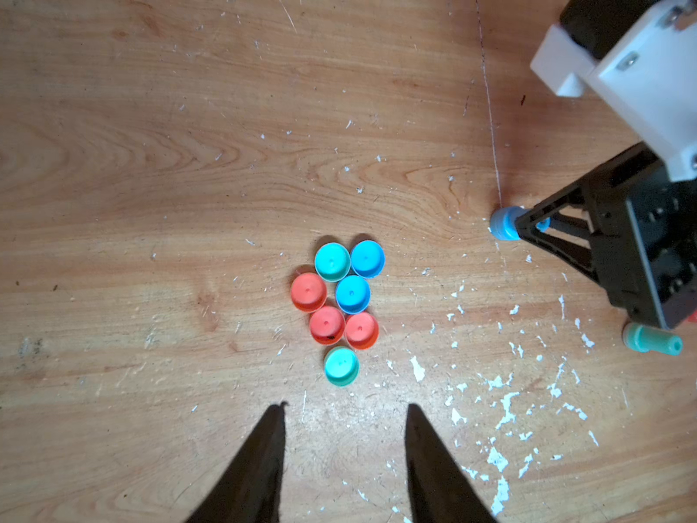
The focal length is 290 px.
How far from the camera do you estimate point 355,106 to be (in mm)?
220

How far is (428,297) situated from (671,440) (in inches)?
12.57

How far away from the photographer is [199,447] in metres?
0.200

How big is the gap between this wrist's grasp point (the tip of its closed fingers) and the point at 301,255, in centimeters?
13.2

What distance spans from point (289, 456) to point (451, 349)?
0.486ft

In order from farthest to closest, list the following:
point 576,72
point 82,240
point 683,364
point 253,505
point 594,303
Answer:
point 683,364, point 594,303, point 82,240, point 576,72, point 253,505

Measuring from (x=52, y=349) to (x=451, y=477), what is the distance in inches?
9.14

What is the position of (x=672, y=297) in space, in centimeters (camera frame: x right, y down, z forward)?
(14.9, 1.5, 13.9)

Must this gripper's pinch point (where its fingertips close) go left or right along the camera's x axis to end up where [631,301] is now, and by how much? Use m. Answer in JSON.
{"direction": "right", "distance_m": 0.145}

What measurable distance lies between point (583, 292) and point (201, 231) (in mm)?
334

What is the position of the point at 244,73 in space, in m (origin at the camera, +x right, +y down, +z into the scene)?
(-0.073, -0.122, 0.199)

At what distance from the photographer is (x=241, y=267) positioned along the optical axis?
7.99 inches

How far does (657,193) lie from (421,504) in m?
0.165

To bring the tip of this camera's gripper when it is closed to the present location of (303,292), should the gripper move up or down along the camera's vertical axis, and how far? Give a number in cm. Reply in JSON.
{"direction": "up", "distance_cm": 2.7}

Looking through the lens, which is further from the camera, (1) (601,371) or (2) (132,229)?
(1) (601,371)

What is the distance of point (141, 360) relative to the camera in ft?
0.621

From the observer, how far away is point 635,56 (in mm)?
129

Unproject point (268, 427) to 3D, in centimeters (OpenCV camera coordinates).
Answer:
(-2.3, 4.3, 8.3)

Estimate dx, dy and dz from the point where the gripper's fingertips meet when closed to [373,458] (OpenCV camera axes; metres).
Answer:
(0.022, 0.096, 0.137)

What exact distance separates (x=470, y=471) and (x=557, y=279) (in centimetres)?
17.7

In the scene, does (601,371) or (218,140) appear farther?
(601,371)

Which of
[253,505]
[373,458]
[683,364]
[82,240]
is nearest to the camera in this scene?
[253,505]

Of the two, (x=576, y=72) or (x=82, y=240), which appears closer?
(x=576, y=72)

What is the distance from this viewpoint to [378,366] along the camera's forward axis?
232 mm

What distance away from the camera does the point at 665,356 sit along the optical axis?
0.313 meters

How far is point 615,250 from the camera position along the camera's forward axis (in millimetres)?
153

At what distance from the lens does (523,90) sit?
25.8 cm
